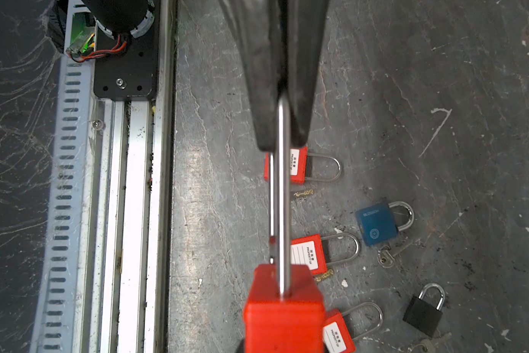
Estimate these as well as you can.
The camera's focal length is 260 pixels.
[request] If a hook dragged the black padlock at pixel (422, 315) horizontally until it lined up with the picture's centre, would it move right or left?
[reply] left
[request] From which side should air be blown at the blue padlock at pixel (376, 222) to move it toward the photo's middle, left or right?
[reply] right
